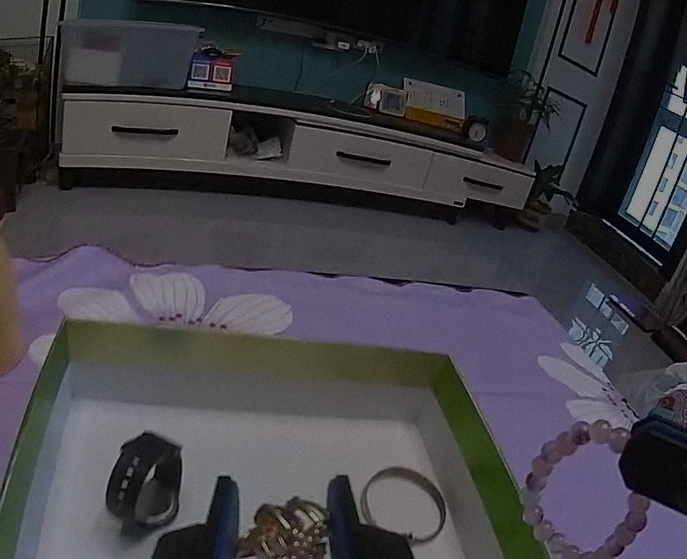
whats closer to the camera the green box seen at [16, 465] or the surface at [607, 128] The green box seen at [16, 465], I think.
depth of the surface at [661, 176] The camera is 2.62 meters from the surface at [661, 176].
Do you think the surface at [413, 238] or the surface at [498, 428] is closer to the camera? That's the surface at [498, 428].
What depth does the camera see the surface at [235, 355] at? I'd estimate 0.33 meters.
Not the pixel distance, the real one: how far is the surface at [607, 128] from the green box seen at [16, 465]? Around 3.18 meters, point to point.
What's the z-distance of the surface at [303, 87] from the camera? Depth: 2.09 meters.
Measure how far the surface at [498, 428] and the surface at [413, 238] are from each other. Close to 1.65 meters.
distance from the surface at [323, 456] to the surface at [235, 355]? I'd say 0.10 meters.
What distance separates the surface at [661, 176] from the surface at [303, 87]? 2.17 meters
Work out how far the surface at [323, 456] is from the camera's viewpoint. Around 0.34 meters.
